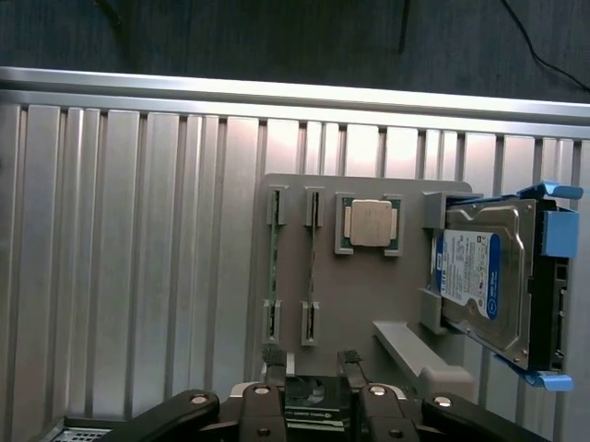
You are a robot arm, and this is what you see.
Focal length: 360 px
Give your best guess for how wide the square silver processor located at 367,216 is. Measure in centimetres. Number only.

4.3

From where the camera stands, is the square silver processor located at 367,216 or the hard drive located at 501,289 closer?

hard drive

